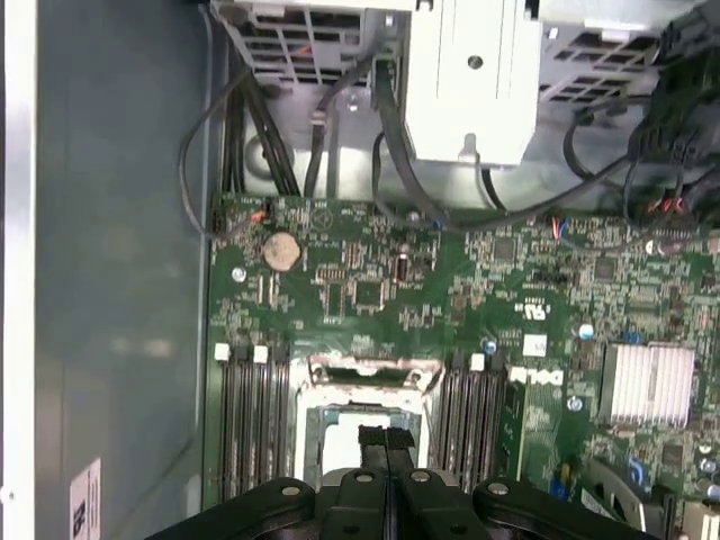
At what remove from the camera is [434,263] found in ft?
0.820

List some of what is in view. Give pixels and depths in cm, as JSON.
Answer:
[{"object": "cpu", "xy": [335, 452], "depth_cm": 24.9}]

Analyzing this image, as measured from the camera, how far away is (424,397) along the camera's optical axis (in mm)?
254

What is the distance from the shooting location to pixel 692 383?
0.257 metres

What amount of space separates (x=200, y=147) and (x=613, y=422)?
277mm

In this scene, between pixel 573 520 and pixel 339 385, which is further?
pixel 339 385

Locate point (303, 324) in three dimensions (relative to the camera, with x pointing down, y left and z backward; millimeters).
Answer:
(28, 32, -252)

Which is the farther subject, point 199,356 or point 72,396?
point 199,356

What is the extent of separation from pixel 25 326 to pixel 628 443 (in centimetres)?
29.7

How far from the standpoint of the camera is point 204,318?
0.248 metres

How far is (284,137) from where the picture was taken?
0.851ft

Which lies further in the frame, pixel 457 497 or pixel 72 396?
pixel 72 396

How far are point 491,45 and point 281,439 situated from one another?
8.74 inches

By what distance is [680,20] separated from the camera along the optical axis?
15.2cm

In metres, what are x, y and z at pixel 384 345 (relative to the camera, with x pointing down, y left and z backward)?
(0.040, -0.014, -0.253)

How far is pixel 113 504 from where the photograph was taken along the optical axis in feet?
0.530

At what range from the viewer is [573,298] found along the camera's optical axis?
25.3cm

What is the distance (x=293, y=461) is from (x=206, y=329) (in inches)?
3.60
